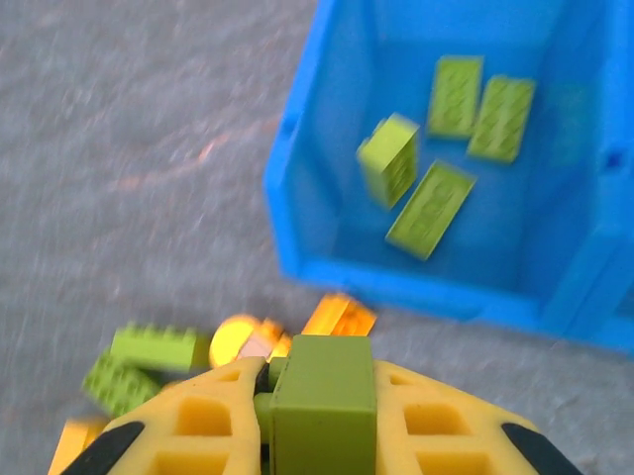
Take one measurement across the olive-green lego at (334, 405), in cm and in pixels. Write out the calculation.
Physical size: about 1.7 cm
Opposite edges: (269, 405), (375, 405)
Size in pixels = 375 - 269 = 106 px
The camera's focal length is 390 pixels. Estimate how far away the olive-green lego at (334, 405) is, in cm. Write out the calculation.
Depth = focal length * physical size / size in pixels = 390 * 1.7 / 106 = 6.3 cm
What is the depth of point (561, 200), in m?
0.199
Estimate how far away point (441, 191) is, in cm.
26.8
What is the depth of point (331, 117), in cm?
23.6
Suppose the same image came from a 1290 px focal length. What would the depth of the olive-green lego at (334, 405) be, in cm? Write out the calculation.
Depth = focal length * physical size / size in pixels = 1290 * 1.7 / 106 = 20.7 cm
